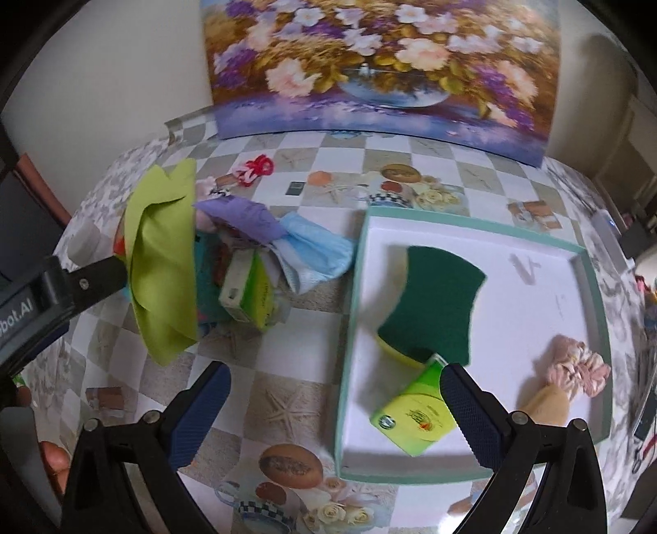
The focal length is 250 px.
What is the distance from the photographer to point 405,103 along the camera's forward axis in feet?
0.96

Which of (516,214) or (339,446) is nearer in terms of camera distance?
(339,446)

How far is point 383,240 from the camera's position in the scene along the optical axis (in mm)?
243

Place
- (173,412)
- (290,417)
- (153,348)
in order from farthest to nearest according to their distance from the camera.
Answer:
1. (290,417)
2. (153,348)
3. (173,412)

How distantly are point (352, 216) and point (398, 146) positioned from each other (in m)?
0.16

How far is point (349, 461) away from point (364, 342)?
98mm

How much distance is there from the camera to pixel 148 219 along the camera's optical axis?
0.14 m

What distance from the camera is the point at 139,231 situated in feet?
0.42

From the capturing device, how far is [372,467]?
0.16 metres

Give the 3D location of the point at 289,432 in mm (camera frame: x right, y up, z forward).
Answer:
(-35, -114, 176)

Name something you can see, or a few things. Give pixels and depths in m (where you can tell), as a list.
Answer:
- pink scrunchie (575, 366)
- green packet (415, 415): 0.143 m
- red hair clip (257, 169): 0.294 m
- small green box (251, 292): 0.173 m
- green-and-yellow sponge (435, 296): 0.184 m
- light blue cloth (316, 255): 0.217 m

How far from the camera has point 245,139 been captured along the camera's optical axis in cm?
36.8

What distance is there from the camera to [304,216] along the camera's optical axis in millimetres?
270

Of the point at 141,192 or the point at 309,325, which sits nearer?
the point at 141,192

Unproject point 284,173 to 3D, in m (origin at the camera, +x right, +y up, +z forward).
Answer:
(-0.065, 0.155, 0.308)

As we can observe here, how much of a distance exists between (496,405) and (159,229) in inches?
8.31

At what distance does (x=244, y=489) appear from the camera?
0.15 metres

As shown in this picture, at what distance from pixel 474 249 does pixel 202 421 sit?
266 mm
